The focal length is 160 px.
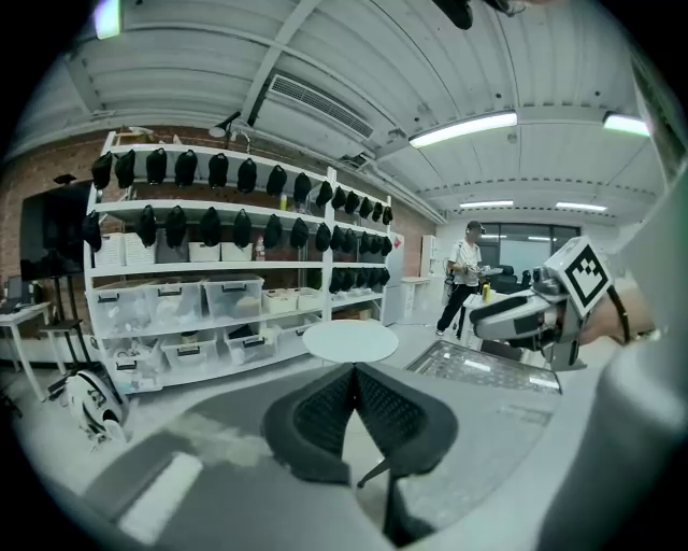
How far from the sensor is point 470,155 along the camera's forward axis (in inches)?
70.27

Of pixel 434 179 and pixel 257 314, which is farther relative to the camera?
pixel 434 179

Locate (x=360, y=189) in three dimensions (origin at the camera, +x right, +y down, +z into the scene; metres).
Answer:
(0.197, -1.574, 2.539)

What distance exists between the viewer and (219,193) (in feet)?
4.258

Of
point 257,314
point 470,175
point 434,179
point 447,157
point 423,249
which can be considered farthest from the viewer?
point 423,249

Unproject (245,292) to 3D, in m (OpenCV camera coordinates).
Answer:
(-0.746, 0.072, 1.053)

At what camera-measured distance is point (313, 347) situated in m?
0.697

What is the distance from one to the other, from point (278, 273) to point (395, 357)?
5.516 feet

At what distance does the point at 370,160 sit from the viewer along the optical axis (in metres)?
2.007

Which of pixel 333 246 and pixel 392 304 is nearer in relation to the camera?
pixel 333 246

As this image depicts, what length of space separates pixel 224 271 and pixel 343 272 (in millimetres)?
1258

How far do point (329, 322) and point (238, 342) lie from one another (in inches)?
28.79

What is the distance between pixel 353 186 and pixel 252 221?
176.3 cm

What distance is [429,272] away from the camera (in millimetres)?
4157

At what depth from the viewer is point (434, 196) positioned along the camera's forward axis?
3.219m

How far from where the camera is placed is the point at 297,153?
5.732 feet

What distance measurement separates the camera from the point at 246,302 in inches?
42.52

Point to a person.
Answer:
[464, 273]
